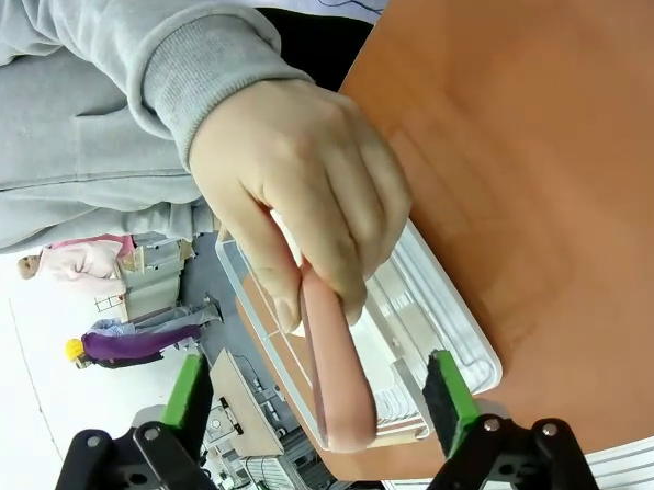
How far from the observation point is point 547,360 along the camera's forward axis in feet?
1.324

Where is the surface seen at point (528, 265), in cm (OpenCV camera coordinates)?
(22.1, 2.2, 39.9)

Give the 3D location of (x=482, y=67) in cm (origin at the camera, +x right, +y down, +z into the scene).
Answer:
(16.4, -19.0, 37.4)

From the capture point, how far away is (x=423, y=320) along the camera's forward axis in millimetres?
442

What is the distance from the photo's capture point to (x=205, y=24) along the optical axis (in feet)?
0.759

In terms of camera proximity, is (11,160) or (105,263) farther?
(105,263)

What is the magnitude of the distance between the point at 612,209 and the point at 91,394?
5.882 metres

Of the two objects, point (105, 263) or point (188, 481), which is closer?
point (188, 481)

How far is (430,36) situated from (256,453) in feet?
7.492

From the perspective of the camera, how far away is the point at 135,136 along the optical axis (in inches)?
19.65

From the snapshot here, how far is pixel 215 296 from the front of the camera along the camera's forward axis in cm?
405.3

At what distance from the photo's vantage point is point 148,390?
191.85 inches

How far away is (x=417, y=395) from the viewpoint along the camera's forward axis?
0.387 m

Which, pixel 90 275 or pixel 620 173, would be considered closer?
pixel 620 173

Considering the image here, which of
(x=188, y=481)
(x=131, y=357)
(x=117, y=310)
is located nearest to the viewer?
(x=188, y=481)

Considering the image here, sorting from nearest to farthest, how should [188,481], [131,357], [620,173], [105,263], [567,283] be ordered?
1. [188,481]
2. [620,173]
3. [567,283]
4. [105,263]
5. [131,357]

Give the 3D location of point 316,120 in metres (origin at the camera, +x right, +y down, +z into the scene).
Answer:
(-0.006, -0.067, 0.208)

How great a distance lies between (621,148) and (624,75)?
2.69 inches

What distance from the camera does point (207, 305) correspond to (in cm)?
414.1

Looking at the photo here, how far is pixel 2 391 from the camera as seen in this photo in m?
3.905

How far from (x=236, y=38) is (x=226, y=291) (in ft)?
12.044

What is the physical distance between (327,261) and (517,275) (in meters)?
0.299

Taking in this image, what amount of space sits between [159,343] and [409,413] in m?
3.885
